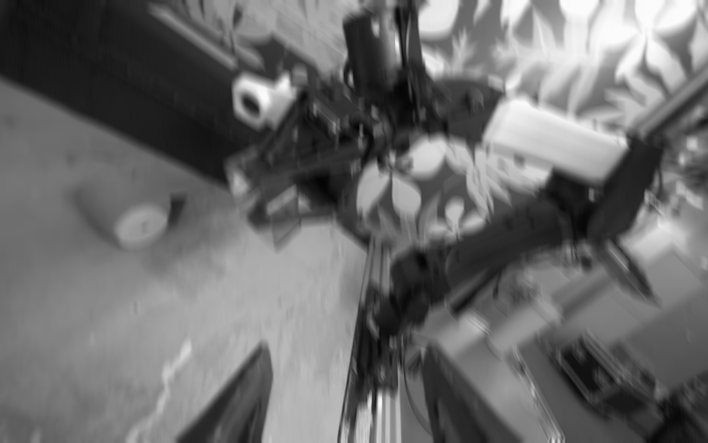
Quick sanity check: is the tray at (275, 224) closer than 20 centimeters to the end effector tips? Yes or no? Yes.
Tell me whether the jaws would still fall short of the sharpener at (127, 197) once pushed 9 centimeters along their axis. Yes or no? Yes.
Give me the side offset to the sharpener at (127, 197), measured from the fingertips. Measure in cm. Left: 23.8 centimeters.
